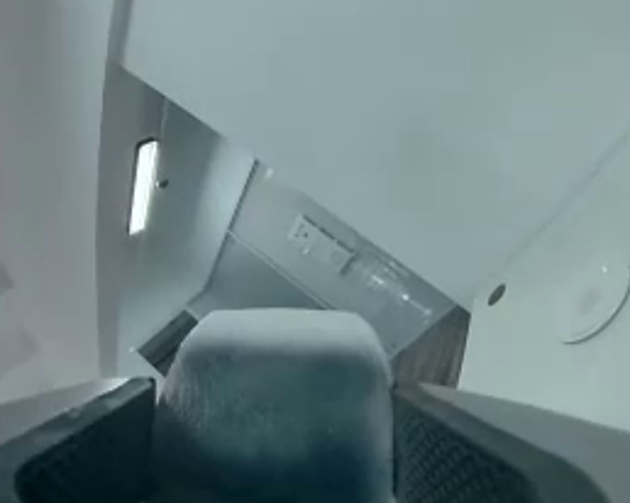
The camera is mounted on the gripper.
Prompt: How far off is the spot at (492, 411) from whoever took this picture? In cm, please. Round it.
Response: I'd estimate 7 centimetres.

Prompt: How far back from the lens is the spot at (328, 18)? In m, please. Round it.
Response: Roughly 0.78 metres.

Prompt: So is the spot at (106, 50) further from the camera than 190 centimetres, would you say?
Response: nope

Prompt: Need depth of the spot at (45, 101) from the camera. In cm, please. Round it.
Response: It's about 141 centimetres away.

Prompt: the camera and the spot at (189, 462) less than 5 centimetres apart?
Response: nope

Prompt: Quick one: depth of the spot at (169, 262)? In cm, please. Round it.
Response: The depth is 498 centimetres.

